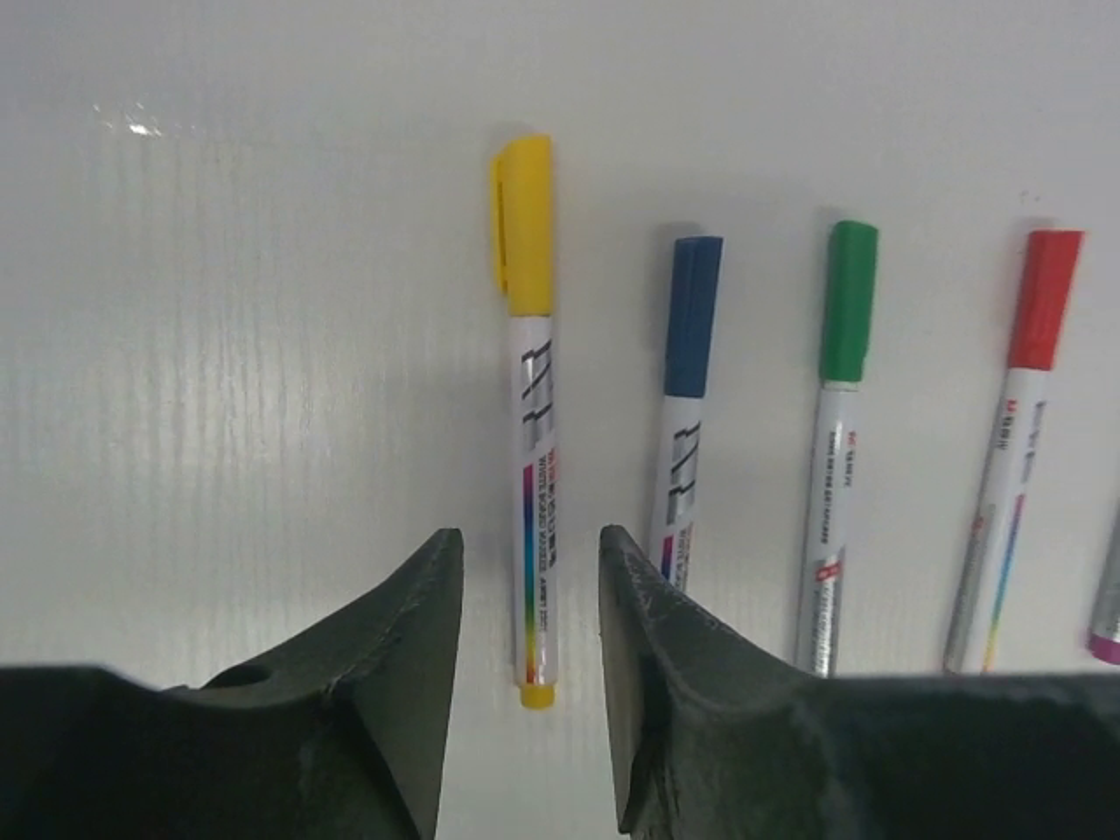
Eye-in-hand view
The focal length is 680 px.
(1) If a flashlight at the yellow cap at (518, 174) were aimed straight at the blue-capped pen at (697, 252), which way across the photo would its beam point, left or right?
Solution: Right
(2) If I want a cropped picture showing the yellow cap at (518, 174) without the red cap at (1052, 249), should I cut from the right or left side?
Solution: Right
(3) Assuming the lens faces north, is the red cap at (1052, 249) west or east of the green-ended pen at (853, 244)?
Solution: East
